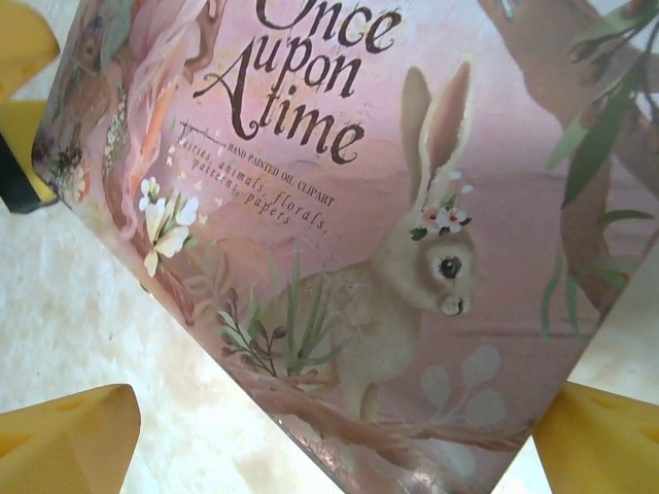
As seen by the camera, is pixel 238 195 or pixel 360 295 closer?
pixel 360 295

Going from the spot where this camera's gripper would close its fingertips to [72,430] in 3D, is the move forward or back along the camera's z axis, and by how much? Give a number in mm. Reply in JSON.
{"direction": "back", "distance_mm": 22}

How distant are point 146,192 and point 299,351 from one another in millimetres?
84

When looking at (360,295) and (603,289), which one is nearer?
(603,289)

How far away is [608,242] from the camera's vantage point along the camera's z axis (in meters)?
0.07

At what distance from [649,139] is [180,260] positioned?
123mm

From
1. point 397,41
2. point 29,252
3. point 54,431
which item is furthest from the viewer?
point 29,252

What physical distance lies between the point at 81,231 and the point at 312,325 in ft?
1.03

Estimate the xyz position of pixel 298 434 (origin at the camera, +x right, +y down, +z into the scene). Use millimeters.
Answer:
(-8, 48, 105)

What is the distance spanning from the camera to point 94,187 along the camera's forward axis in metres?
0.17

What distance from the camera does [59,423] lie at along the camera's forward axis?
71 millimetres

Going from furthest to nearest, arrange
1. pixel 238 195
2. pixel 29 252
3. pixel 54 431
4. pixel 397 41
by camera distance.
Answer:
pixel 29 252 > pixel 238 195 > pixel 397 41 > pixel 54 431

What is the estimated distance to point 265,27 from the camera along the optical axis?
11.7cm

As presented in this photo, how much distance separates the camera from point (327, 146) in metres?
0.10

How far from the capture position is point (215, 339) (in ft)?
0.40

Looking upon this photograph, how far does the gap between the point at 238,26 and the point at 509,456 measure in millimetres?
134

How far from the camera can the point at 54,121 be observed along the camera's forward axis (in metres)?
0.19

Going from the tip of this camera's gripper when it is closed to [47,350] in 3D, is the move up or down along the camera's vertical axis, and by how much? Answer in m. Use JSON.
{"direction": "down", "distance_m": 0.052}

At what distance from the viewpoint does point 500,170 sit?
0.08 m

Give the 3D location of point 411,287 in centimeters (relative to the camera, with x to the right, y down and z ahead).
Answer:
(1.9, 0.8, 9.2)

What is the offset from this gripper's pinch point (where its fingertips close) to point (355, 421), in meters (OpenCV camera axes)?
(0.006, 0.005, 0.003)

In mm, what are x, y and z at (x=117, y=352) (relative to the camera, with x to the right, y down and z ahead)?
(-155, 74, 294)

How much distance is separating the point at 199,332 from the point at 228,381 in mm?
117

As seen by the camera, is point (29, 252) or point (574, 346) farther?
point (29, 252)

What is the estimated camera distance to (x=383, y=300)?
0.10 meters

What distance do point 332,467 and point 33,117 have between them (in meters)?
0.23

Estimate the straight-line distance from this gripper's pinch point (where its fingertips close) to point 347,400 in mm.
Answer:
6
